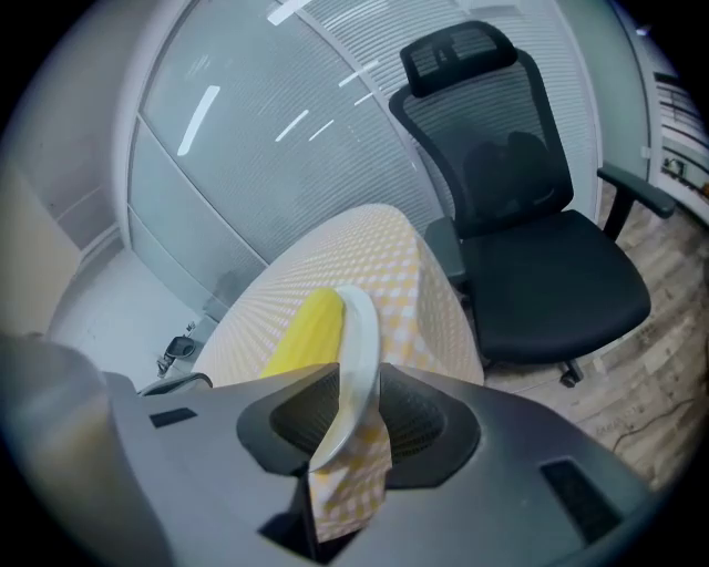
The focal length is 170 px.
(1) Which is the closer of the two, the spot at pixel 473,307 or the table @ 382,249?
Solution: table @ 382,249
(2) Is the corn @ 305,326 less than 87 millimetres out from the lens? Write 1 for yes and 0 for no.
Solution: 0
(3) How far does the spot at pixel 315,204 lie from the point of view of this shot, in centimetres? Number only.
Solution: 77.7
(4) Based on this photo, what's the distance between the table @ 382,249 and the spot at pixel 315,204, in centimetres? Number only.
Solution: 68.2
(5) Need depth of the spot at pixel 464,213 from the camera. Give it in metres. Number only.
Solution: 0.494
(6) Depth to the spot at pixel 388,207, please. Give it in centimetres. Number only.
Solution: 35.7
